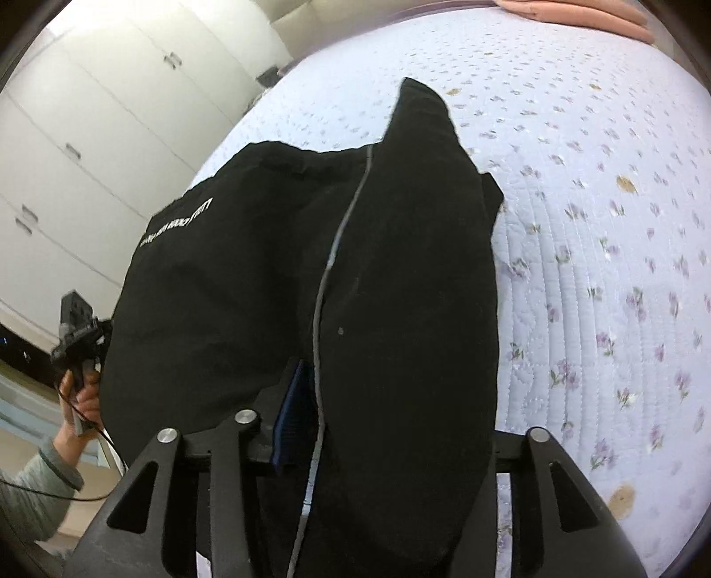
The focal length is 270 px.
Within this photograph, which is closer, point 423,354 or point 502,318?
point 423,354

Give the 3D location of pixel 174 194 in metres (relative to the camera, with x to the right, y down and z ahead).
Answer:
(-0.960, -0.521, 1.129)

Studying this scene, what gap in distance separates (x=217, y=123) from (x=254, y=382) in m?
1.815

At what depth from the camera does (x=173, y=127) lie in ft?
3.449

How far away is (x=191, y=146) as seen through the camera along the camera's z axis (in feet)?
3.861

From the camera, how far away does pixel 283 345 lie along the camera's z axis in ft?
0.495

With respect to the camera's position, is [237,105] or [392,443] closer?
[392,443]

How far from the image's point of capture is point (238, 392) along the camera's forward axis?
132mm

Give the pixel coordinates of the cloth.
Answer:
(400,267)

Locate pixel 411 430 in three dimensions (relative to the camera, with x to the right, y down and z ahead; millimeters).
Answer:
(15, 36, 65)

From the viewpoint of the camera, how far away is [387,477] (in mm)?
62

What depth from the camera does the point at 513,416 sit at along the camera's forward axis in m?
0.125

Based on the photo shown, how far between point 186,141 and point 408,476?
1.721m

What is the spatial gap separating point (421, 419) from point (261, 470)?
4.6 cm

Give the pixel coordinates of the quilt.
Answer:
(600, 222)

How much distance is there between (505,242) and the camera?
173mm

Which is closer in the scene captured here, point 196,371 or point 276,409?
point 276,409

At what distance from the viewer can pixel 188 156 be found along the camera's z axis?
3.843ft

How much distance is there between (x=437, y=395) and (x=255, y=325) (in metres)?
0.117
